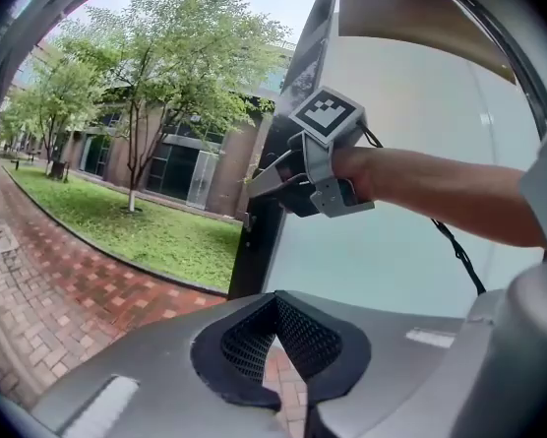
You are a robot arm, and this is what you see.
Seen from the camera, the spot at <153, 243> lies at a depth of 1.97 metres.
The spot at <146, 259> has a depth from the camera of 1.54 metres.
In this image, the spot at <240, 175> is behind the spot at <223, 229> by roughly 2.11 metres.
